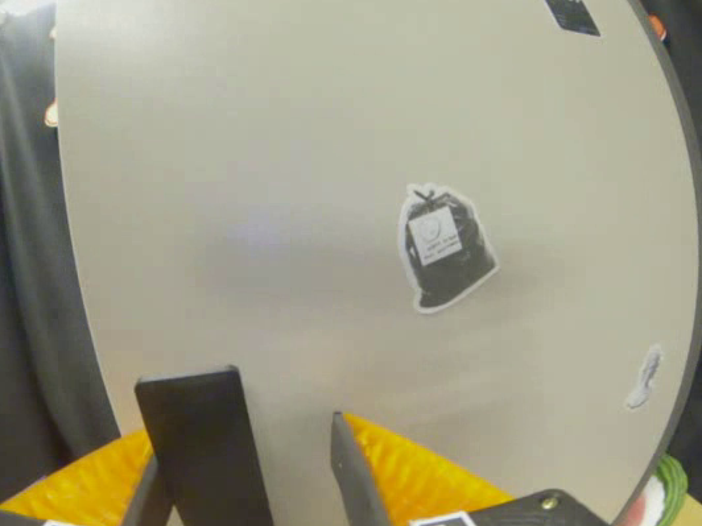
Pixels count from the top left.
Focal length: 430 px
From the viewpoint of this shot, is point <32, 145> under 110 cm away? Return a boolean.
True
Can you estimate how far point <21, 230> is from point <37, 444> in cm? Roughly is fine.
48
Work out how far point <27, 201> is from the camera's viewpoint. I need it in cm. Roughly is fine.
62
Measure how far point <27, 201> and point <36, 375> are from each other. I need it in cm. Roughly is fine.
39
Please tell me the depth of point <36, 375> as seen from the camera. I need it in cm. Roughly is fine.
63
